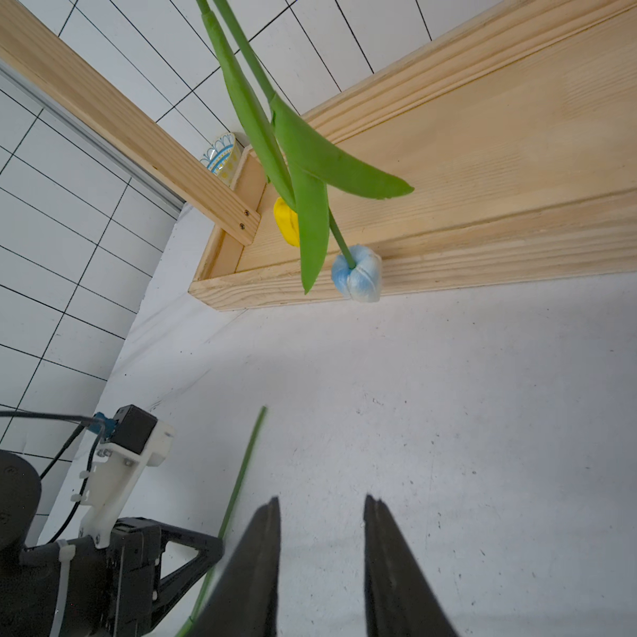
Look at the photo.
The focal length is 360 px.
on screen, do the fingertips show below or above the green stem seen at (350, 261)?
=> Below.
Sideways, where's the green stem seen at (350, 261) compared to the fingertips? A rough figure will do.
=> Right: 0.02 m.
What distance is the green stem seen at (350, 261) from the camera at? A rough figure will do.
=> About 0.27 m.
